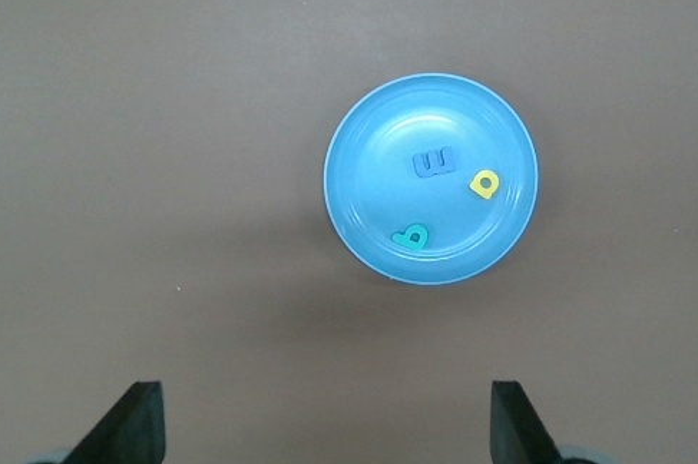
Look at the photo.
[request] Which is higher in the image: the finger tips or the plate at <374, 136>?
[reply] the plate at <374, 136>
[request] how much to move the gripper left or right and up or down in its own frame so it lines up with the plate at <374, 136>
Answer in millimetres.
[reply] 20 mm to the right; 75 mm up
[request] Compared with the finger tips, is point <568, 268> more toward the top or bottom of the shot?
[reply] top
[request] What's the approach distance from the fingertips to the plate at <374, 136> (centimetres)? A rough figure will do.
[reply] 37 cm
